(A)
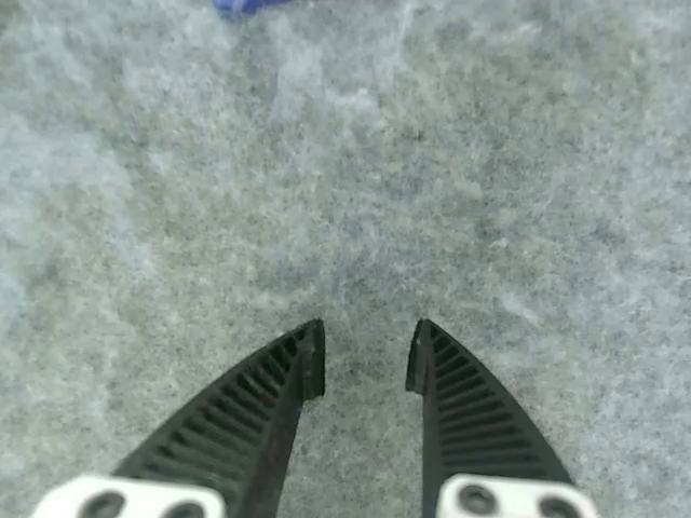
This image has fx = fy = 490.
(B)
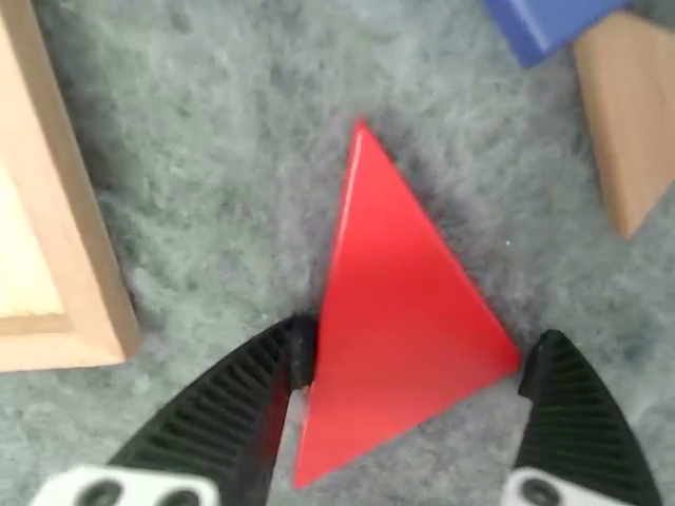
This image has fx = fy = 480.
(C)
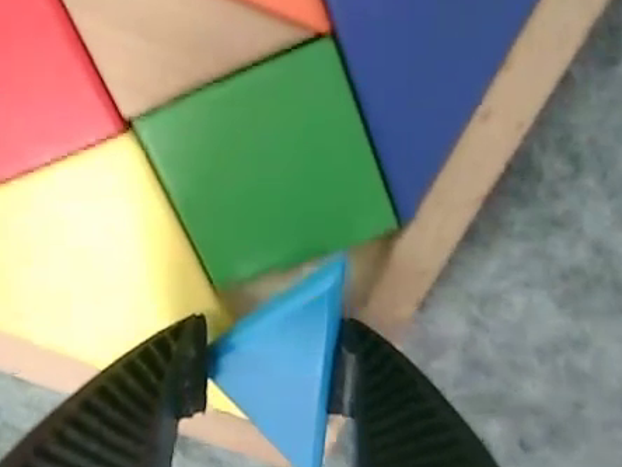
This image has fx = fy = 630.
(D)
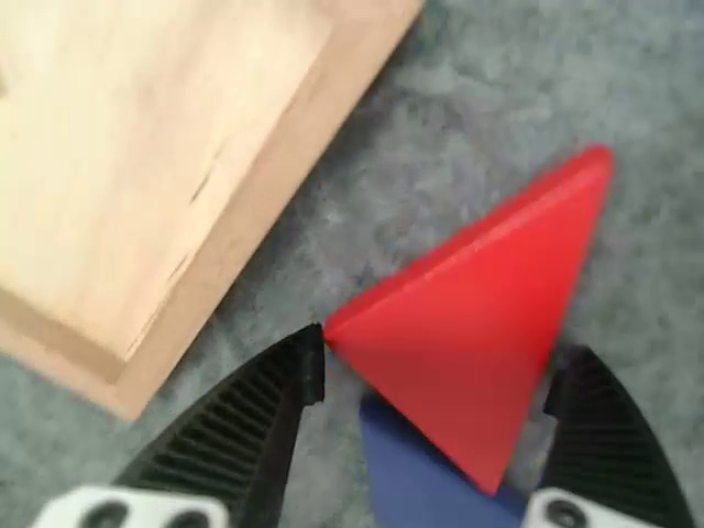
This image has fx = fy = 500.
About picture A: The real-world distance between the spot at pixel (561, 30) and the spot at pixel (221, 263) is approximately 118 mm.
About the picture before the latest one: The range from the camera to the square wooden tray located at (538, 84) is 109 mm.
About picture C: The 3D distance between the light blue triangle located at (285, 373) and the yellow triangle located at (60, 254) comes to 51 mm.
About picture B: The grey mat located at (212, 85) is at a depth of 97 mm.
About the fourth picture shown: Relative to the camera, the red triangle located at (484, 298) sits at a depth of 116 mm.
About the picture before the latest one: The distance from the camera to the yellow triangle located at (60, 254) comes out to 124 mm.
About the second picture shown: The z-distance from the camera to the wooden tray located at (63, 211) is 98 mm.
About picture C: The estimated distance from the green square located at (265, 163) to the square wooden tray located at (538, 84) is 47 mm.
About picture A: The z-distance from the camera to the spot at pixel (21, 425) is 125 mm.
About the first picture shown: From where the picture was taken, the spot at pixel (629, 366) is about 152 mm away.
